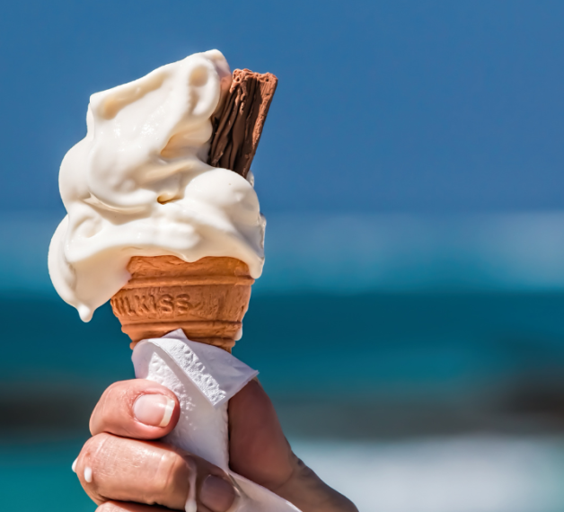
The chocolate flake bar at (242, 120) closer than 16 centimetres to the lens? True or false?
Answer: False
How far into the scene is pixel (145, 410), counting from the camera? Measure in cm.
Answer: Depth: 27.0 centimetres.
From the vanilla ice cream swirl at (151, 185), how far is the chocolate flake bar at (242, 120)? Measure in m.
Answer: Estimated: 0.040 metres.
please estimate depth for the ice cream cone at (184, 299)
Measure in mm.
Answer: 284 millimetres.
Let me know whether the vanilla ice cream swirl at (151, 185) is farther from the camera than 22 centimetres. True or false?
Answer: True
